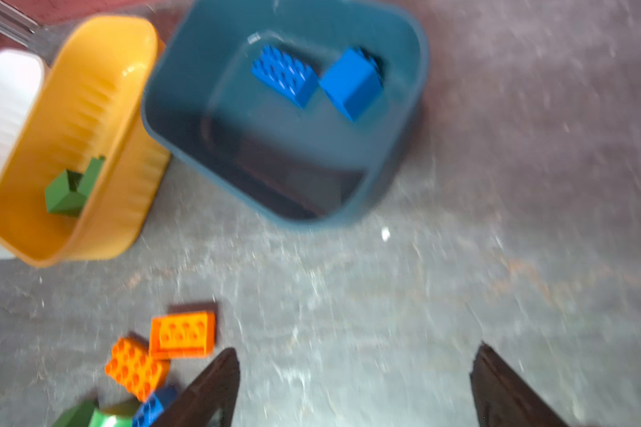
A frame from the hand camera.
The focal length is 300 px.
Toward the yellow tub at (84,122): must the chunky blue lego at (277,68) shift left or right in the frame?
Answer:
left
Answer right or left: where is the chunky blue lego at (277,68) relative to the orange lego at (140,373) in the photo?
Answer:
right
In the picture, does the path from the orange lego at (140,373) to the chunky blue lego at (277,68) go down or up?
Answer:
up
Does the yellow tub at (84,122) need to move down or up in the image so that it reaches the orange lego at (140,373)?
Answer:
down
